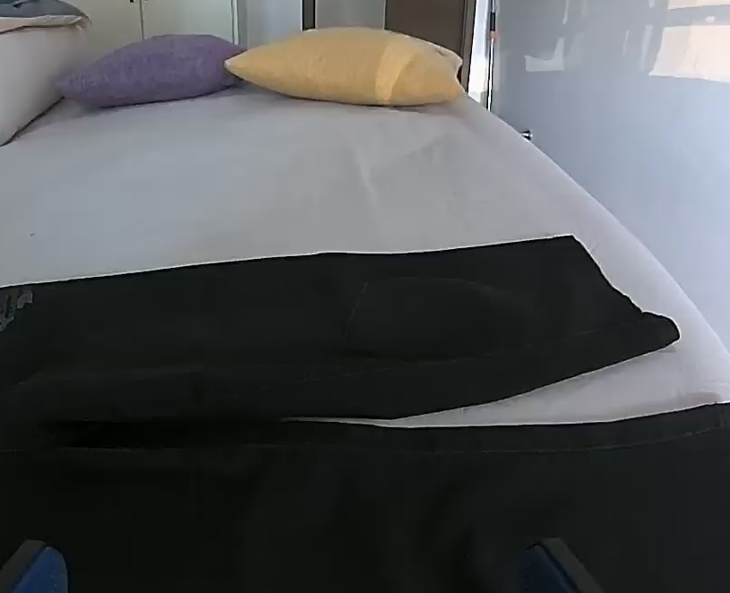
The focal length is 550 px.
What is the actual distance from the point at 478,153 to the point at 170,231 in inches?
18.20

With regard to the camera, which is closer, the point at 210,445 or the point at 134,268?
the point at 210,445

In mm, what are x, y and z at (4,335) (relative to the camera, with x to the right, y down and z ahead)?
(-299, 25, 388)

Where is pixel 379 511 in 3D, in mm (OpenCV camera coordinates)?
(10, 119, 290)

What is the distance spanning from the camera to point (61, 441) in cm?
30.2

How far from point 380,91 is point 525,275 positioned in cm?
59.1

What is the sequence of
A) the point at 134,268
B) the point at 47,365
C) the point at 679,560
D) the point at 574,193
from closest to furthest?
1. the point at 679,560
2. the point at 47,365
3. the point at 134,268
4. the point at 574,193

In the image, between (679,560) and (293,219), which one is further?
(293,219)

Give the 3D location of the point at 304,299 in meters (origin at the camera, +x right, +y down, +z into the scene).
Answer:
(-0.050, 0.002, 0.450)

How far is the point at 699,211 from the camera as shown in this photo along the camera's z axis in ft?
4.47

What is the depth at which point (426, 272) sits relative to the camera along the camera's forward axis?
19.59 inches

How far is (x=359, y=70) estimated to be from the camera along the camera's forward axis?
3.141 ft

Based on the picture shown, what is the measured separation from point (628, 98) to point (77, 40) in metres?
1.66

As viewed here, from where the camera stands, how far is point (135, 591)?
0.761 ft

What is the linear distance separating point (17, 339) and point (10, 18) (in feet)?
3.22

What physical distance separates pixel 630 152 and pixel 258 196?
1.49 metres

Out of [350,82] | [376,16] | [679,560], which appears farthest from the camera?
[376,16]

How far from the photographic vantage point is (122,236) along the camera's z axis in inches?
21.85

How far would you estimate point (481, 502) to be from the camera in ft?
0.98

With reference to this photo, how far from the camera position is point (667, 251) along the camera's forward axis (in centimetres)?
153.2

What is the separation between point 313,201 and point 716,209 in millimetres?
1253

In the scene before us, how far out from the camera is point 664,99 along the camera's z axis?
1444 millimetres

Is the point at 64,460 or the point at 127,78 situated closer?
the point at 64,460
